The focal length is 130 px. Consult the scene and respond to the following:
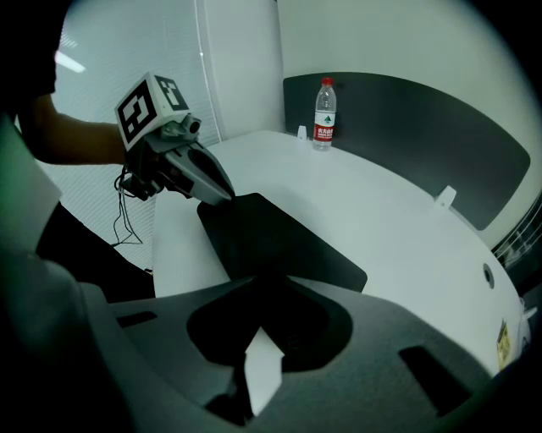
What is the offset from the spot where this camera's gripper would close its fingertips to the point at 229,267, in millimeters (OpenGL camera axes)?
(-42, -10, -32)

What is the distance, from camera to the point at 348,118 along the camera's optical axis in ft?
1.01

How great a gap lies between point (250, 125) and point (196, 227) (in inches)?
30.35

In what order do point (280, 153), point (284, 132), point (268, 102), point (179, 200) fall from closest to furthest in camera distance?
point (179, 200), point (280, 153), point (268, 102), point (284, 132)

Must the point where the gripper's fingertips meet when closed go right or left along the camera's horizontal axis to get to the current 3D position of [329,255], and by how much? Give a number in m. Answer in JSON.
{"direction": "right", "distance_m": 0.077}

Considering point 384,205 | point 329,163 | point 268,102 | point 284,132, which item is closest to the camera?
point 384,205

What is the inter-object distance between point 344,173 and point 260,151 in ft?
0.94

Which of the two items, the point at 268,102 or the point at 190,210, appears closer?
the point at 190,210

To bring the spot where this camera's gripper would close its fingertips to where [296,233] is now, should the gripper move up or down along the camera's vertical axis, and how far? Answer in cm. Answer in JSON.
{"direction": "up", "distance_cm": 2.8}

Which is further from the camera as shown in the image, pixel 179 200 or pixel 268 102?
pixel 268 102

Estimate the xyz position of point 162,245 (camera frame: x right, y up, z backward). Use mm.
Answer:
(-186, -54, -177)

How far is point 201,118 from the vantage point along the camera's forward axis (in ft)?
1.86

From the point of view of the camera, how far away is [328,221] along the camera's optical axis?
19.0 cm

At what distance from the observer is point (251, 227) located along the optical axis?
6.86 inches

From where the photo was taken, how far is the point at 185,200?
0.854ft

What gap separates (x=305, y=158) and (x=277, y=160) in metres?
0.08

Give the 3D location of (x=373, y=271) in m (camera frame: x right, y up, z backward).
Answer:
(0.129, -0.072, -0.126)

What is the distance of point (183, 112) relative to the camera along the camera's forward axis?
11.9 cm

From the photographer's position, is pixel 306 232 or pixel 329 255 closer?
pixel 329 255

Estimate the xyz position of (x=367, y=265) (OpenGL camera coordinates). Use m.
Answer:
(0.124, -0.065, -0.134)

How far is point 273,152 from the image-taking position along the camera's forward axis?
406 millimetres

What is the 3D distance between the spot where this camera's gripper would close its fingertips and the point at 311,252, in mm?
67

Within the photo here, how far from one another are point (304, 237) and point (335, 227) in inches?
2.35

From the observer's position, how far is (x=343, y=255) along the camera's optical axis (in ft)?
0.47

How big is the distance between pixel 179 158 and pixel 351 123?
0.46 meters

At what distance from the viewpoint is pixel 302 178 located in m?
0.28

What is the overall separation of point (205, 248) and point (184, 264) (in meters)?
0.04
